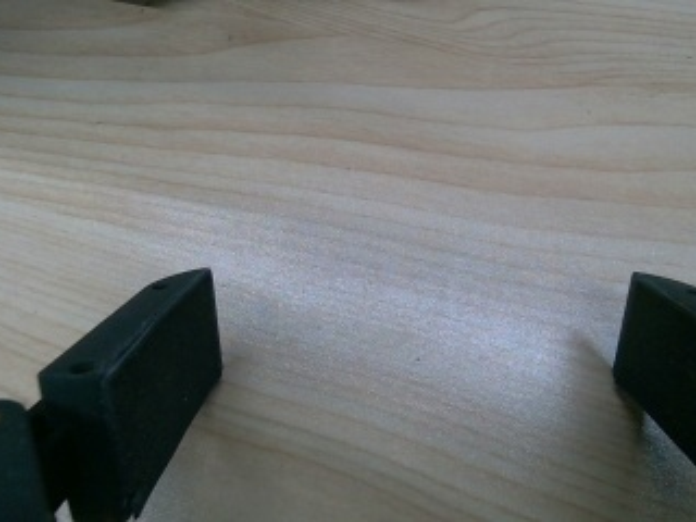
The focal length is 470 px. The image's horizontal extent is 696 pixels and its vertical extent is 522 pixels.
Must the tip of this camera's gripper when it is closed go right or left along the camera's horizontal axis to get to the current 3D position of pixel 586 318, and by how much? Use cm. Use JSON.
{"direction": "right", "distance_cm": 2.8}

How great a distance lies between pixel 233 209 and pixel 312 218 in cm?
1.7

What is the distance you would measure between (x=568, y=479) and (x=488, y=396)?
0.017 m

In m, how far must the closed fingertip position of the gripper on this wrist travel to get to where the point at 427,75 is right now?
0.052

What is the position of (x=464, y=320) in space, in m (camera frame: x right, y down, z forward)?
(0.021, 0.011, 0.086)

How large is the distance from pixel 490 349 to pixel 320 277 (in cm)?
3.4

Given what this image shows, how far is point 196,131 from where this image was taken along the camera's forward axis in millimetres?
113

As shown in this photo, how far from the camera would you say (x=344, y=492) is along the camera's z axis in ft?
0.245

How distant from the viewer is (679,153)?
9.8 centimetres

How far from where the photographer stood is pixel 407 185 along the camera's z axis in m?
0.101

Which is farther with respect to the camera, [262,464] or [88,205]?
[88,205]

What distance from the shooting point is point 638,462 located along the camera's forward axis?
70 mm

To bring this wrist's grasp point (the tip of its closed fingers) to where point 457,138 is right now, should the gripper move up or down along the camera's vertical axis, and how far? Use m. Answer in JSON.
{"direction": "up", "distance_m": 0.034}

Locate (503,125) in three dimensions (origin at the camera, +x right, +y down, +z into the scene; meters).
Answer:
(0.036, -0.031, 0.106)

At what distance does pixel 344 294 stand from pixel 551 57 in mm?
80

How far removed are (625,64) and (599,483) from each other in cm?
9.6

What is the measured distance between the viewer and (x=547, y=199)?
3.79 inches

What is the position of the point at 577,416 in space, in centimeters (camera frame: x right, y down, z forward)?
(3.8, 2.6, 7.6)

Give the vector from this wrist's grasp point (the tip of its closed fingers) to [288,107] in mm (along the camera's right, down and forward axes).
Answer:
(-30, -43, 2)

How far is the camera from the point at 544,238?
9.2 centimetres

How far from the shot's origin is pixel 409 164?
103 mm

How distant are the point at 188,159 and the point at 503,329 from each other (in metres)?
0.078

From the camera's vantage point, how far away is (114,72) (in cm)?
12.7

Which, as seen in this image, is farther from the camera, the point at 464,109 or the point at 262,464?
the point at 464,109
